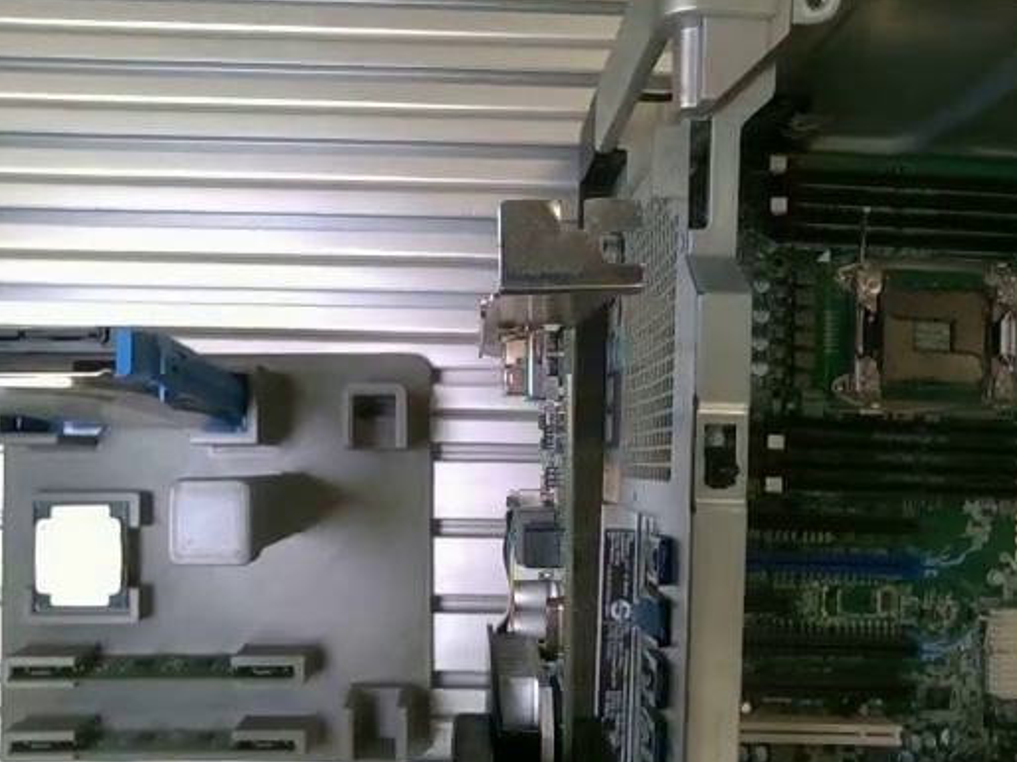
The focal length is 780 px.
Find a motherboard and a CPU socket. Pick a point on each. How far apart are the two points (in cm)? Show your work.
Motherboard: at (924, 606), depth ≈ 38.8 cm
CPU socket: at (942, 329), depth ≈ 39.1 cm
Difference in the image plane ≈ 14.0 cm
Depth difference = 39.1 − 38.8 = 0.3 cm
Straight-line distance = √(difference in the image plane² + depth difference²) = √(14.0² + 0.3²) = 14.0 cm
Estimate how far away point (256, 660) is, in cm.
37.5
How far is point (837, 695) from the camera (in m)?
0.38
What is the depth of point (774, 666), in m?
0.39
